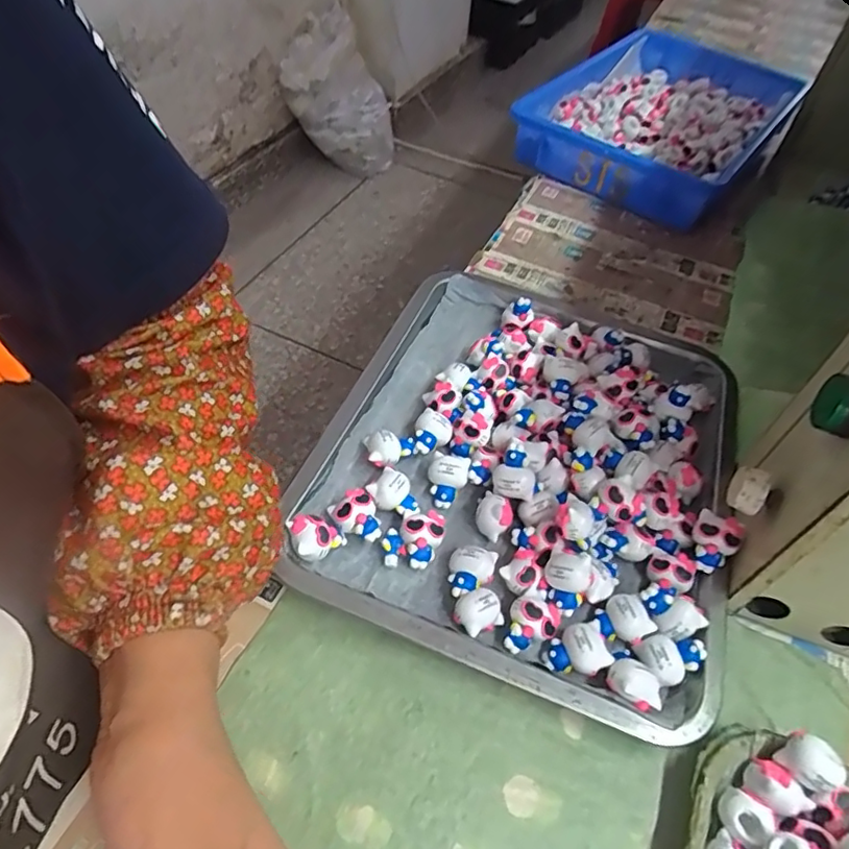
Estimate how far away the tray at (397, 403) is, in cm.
39.6
